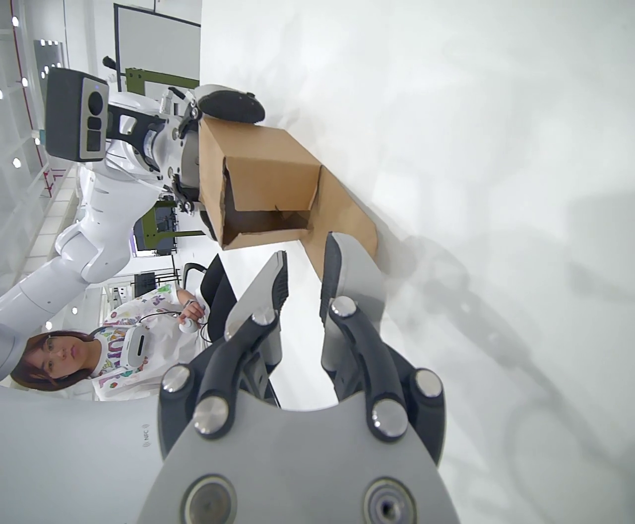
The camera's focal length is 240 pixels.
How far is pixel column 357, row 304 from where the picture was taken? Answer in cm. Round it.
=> It's roughly 9 centimetres from the lens.
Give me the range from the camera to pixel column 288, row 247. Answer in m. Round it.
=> Pixel column 288, row 247 sits about 0.27 metres away.
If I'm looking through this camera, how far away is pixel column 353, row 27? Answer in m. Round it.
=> Pixel column 353, row 27 sits about 0.15 metres away.
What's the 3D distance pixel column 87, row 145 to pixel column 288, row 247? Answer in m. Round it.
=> About 0.19 metres, straight-line.
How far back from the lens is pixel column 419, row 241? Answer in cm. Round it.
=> I'd estimate 13 centimetres.
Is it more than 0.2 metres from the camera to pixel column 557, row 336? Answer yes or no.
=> no
